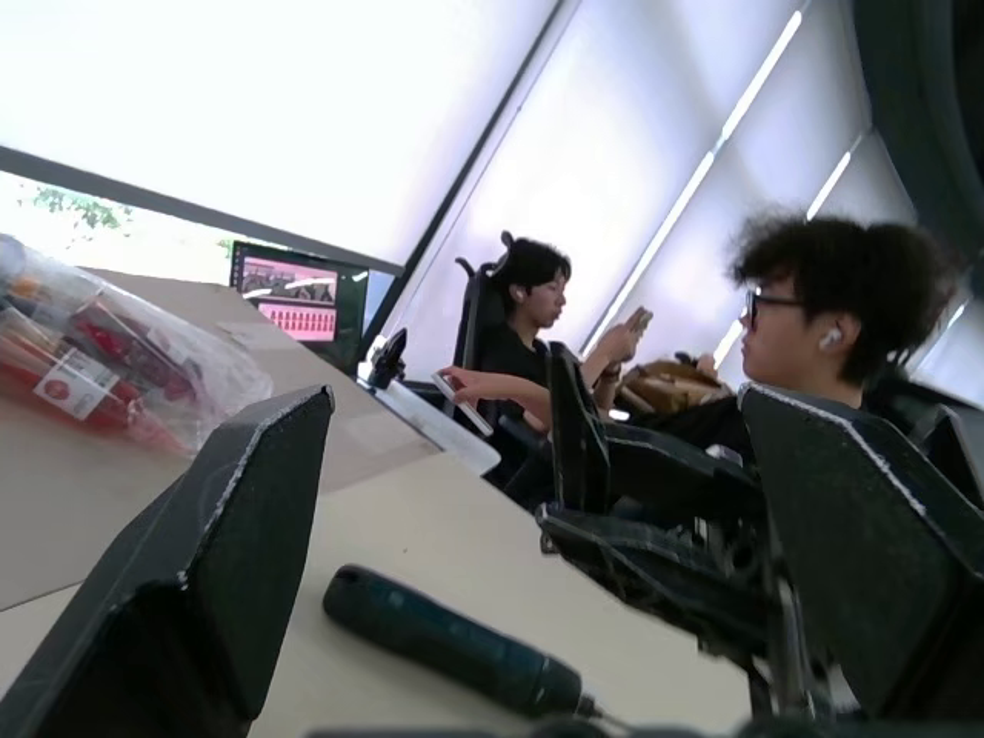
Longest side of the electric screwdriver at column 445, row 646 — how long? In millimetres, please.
198 mm or so.
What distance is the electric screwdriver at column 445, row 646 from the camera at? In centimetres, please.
Roughly 37 cm from the viewpoint.
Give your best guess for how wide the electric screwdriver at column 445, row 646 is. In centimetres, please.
Maybe 4 cm.
